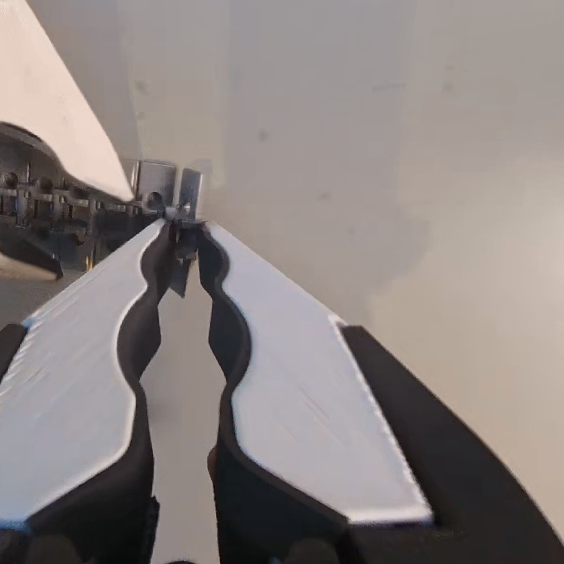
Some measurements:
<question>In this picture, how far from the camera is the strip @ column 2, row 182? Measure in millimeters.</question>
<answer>~150 mm</answer>
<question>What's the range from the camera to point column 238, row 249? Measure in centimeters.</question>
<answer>~11.9 cm</answer>
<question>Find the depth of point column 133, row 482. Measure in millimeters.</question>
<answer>~68 mm</answer>
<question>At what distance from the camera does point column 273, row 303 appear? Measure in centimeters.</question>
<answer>~10.3 cm</answer>
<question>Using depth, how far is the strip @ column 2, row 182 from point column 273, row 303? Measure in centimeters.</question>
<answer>~10.8 cm</answer>
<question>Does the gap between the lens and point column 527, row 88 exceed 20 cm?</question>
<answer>no</answer>
